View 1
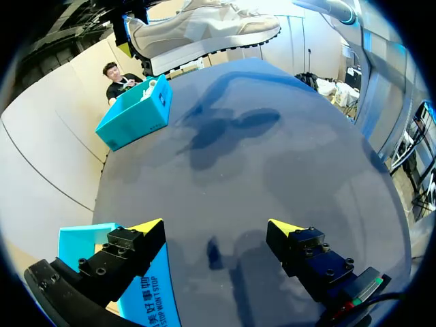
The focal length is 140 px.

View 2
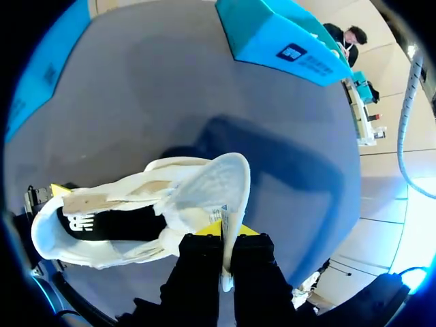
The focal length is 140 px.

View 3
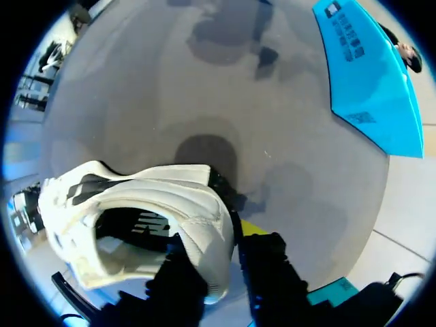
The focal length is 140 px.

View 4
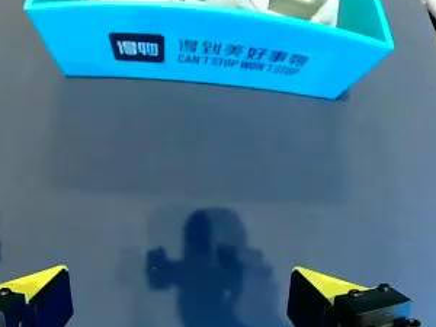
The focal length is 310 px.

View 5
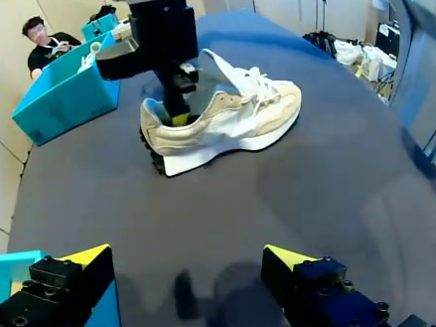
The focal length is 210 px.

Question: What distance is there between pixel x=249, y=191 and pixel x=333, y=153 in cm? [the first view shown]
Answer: approximately 25.1 cm

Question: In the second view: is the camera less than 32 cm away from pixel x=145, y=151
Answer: yes

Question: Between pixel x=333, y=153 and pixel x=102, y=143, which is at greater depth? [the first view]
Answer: pixel x=102, y=143

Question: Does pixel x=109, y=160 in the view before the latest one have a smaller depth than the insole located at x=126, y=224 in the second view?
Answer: no

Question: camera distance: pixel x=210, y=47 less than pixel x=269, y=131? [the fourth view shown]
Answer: yes

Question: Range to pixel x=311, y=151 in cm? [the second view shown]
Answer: approximately 30.7 cm

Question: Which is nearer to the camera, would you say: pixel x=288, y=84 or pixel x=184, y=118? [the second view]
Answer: pixel x=184, y=118

